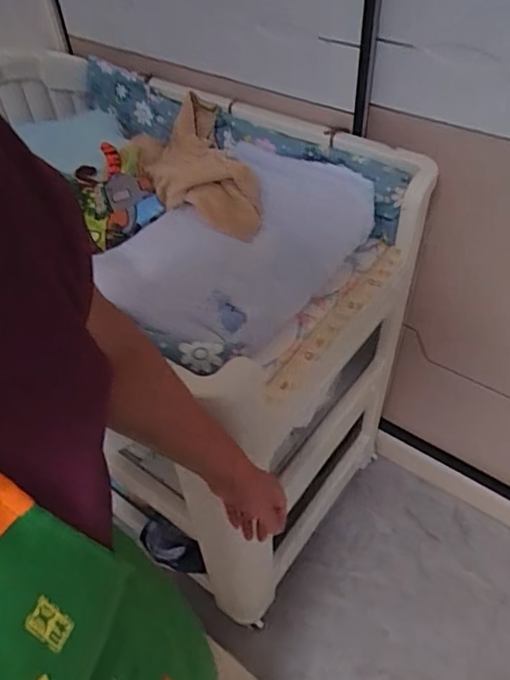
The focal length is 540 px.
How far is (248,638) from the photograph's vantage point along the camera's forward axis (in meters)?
1.233

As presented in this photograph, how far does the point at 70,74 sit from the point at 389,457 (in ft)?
3.934

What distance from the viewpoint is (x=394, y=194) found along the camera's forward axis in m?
0.863

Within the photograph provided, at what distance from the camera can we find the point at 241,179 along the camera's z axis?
86.2 cm

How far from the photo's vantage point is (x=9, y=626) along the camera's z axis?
20.0cm

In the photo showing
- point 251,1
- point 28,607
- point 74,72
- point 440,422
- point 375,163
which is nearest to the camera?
point 28,607

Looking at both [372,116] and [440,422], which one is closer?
[372,116]

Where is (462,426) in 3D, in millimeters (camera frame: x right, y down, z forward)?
(490, 204, 1282)

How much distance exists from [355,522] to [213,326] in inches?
33.54

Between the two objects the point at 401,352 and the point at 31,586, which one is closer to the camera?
the point at 31,586

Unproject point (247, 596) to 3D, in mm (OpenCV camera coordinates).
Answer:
(-16, 523, 1108)

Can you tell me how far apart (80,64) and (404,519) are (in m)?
1.305

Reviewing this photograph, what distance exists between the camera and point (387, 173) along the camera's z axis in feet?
2.801

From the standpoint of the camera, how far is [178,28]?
45.99 inches

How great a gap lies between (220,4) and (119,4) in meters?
0.347

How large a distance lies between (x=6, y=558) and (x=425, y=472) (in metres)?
1.341

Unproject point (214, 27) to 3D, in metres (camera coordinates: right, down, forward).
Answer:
(-0.080, -0.622, 1.082)

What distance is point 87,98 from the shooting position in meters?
1.167

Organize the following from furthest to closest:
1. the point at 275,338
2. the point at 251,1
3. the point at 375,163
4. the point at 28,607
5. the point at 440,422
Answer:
the point at 440,422
the point at 251,1
the point at 375,163
the point at 275,338
the point at 28,607

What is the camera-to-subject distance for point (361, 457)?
4.144 ft

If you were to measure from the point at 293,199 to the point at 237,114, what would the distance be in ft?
0.714

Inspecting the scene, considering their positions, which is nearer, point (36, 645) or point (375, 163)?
point (36, 645)

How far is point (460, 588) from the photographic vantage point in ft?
4.128
